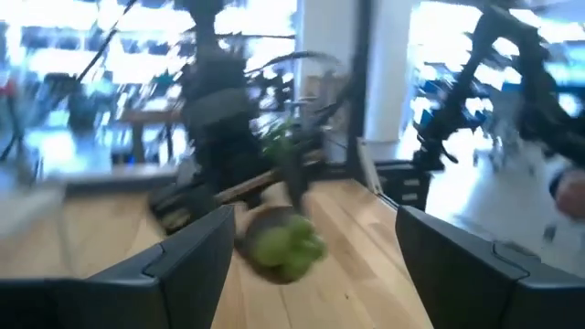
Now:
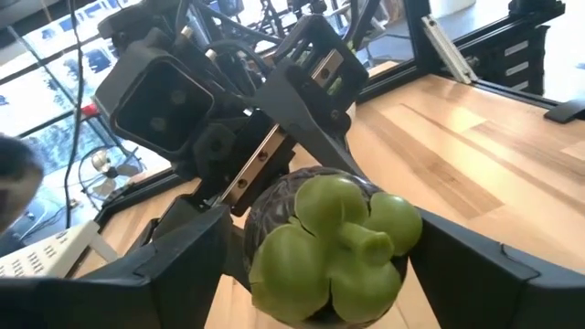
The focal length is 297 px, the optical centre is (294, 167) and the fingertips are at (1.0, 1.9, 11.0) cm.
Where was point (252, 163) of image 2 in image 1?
[250, 183]
